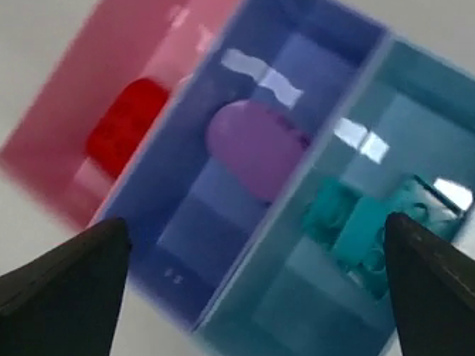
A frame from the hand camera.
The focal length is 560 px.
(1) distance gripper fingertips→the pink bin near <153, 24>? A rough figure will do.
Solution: About 24 cm.
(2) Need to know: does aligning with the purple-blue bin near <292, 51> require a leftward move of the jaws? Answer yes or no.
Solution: No.
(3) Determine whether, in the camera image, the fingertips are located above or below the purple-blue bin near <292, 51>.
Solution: Below.
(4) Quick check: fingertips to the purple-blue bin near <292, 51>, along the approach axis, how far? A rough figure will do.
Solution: About 19 cm.
